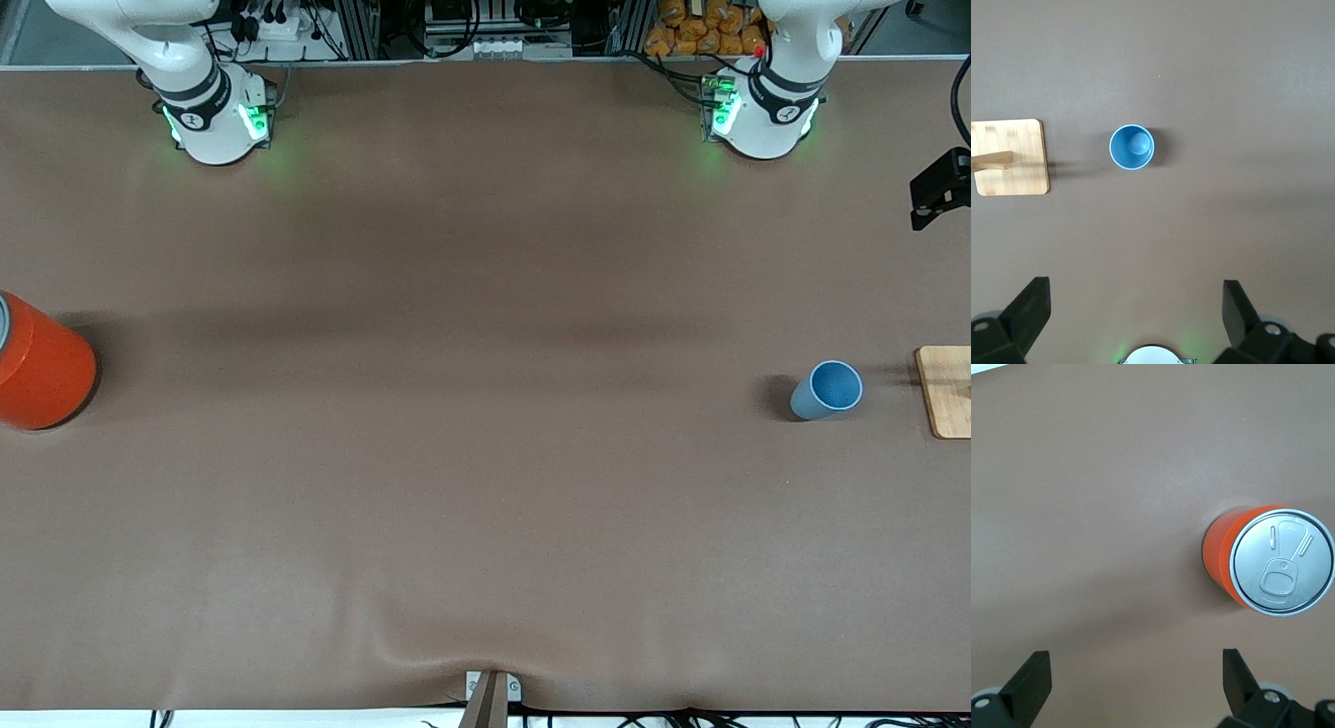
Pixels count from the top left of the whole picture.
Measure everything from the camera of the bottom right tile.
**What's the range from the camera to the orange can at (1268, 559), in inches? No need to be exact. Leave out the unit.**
17

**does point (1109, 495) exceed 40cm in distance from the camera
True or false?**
true

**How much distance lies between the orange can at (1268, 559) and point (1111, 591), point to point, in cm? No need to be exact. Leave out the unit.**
35

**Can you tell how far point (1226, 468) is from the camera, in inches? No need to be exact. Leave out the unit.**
24

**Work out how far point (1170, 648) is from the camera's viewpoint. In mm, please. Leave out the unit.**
660

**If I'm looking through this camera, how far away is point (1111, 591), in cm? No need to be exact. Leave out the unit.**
65

